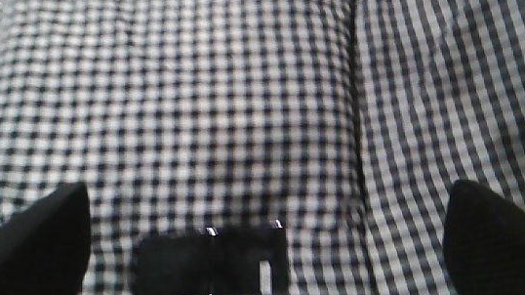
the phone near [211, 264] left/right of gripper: Left.
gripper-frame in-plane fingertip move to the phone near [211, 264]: Left by 2.4 in and down by 11.1 in.
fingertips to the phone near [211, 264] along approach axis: 12.4 in.
